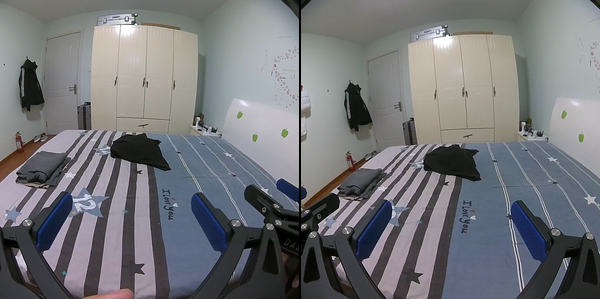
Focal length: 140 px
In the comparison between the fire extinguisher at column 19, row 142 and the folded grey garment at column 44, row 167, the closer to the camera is the folded grey garment.
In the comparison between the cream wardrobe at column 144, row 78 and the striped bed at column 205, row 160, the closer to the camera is the striped bed.
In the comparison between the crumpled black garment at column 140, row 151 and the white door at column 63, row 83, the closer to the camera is the crumpled black garment.
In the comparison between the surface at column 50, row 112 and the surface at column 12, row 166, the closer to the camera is the surface at column 12, row 166.
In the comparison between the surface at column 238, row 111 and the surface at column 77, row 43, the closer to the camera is the surface at column 238, row 111.
